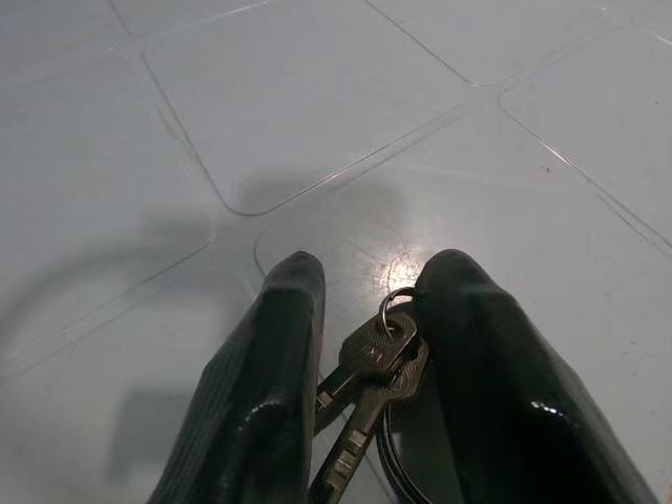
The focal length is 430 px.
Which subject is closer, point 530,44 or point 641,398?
point 641,398

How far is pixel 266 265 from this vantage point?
11.8cm

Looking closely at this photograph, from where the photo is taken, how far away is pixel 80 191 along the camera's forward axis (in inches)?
5.22

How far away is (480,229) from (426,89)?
7.4cm

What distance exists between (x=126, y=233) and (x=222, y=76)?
0.084m

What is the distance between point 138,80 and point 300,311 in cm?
14.3

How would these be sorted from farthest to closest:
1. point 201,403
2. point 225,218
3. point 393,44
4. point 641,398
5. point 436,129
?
point 393,44 > point 436,129 > point 225,218 > point 641,398 > point 201,403

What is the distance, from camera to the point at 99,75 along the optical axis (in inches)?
6.74

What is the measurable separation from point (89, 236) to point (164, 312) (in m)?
0.036

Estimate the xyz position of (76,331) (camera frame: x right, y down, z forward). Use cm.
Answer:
(-6.4, 2.0, 10.5)

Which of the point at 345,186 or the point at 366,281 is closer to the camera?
the point at 366,281

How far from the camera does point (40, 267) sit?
0.381 feet

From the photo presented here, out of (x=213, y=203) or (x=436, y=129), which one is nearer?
(x=213, y=203)

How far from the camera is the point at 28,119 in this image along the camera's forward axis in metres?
0.153

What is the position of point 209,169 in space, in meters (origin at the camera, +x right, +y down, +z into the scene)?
(-0.042, -0.026, 0.141)

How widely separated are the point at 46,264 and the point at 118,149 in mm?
48

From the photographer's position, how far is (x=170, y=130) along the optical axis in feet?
0.498

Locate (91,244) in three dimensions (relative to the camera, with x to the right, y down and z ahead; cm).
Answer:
(-7.0, -0.2, 12.1)

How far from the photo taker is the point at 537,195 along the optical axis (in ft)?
0.454

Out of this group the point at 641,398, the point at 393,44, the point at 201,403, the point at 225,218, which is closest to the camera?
the point at 201,403

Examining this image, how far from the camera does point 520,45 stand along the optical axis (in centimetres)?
19.7

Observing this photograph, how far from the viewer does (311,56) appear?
0.184 metres

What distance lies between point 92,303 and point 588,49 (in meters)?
0.229
